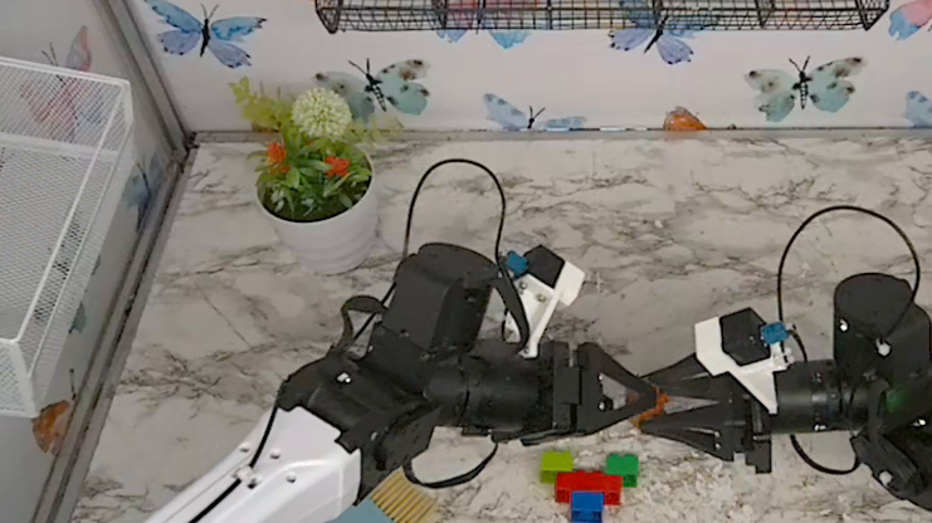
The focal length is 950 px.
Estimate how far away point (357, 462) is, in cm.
55.5
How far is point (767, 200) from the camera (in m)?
1.173
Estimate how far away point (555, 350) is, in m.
0.677
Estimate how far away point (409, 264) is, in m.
0.616
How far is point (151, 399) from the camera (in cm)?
99.4
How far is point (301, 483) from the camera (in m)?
0.525
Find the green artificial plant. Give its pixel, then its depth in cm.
(313, 161), 99.3 cm
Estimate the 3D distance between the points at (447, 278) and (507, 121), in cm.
68.1
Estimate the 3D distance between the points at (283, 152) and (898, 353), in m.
0.631
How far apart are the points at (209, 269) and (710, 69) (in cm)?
65.2
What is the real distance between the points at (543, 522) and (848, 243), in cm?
49.7
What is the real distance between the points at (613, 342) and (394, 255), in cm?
28.2
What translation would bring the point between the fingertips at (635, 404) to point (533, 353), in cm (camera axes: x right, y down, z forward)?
-7.8, -4.6, -4.7
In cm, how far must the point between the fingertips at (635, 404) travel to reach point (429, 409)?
20.0
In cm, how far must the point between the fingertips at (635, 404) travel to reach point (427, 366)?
20.5
